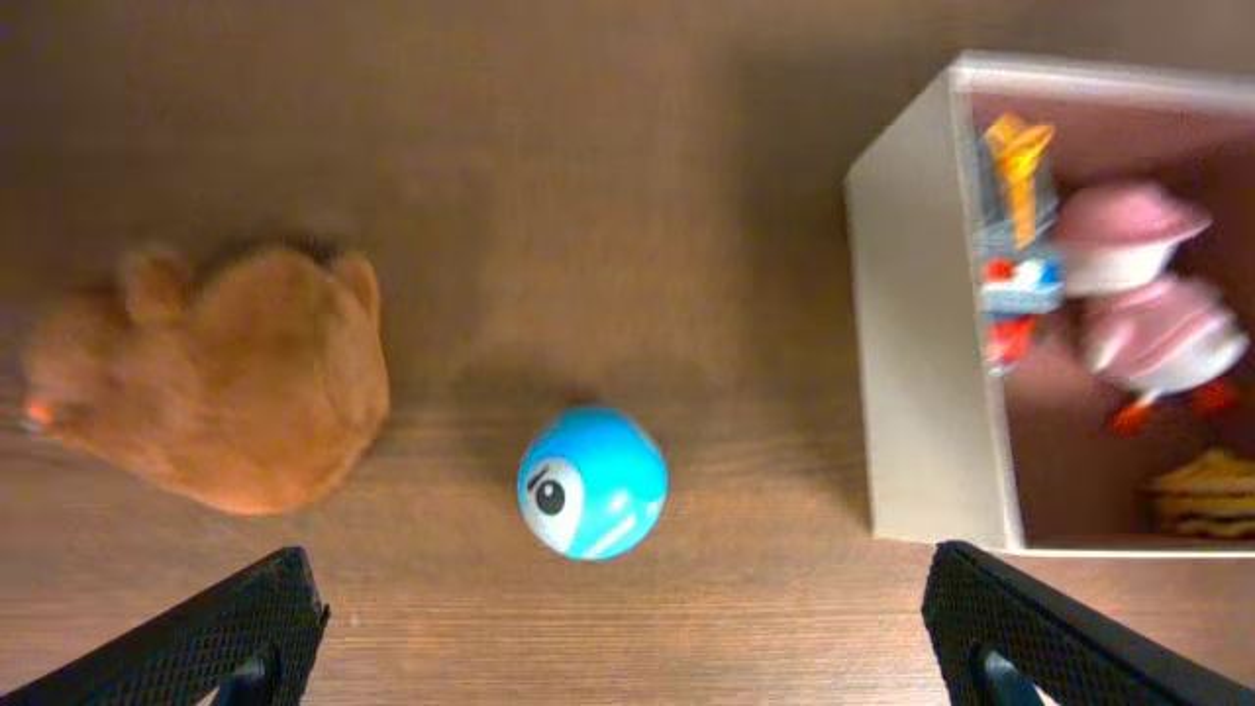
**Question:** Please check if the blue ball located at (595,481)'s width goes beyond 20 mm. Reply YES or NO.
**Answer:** YES

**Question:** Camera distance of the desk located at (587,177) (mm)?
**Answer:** approximately 315 mm

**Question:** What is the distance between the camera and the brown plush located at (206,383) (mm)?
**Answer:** approximately 198 mm

